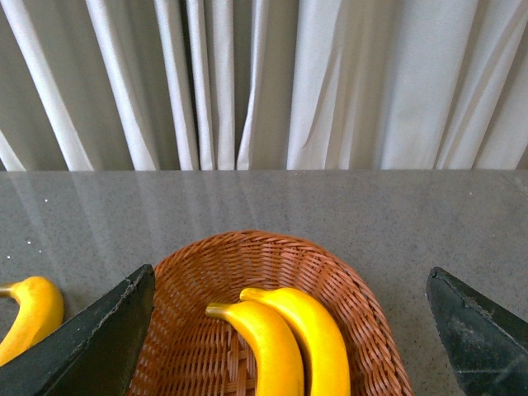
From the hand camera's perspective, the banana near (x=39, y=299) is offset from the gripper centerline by 18.7 cm down.
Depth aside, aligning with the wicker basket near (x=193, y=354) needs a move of 7.5 cm left and 20.8 cm down.
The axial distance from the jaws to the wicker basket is 11.8 cm.
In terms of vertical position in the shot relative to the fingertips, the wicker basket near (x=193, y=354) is further down.
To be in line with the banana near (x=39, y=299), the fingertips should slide 24.2 cm left.
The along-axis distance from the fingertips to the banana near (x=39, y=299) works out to 16.5 cm.
